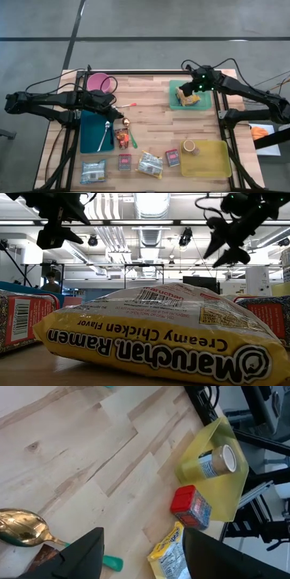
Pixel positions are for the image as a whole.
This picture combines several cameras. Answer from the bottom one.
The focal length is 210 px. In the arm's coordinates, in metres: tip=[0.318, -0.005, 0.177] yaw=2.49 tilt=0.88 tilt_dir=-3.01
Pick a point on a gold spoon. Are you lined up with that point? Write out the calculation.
Gold spoon: at (18, 528)
Going straight down, the gripper lands at: (39, 541)
Error right in the image ≈ -0.025 m
Error up in the image ≈ 0.014 m
Image right, in the arm's axes = (cos(yaw), sin(yaw)) = (cos(2.49), sin(2.49)) = (-0.795, 0.606)
Image up, in the arm's axes = (-sin(yaw), cos(yaw)) = (-0.606, -0.795)
Move = error right · image right + error up · image up = -0.025 · (-0.795, 0.606) + 0.014 · (-0.606, -0.795) = (0.011, -0.026) m
New position = tip + move = (0.318, -0.005) + (0.011, -0.026) = (0.329, -0.031) m
Distance to move = √(0.011² + (-0.026)²) = 0.028 m
Lined up (within 0.02 m)? 0.028 ≥ 0.02, so no
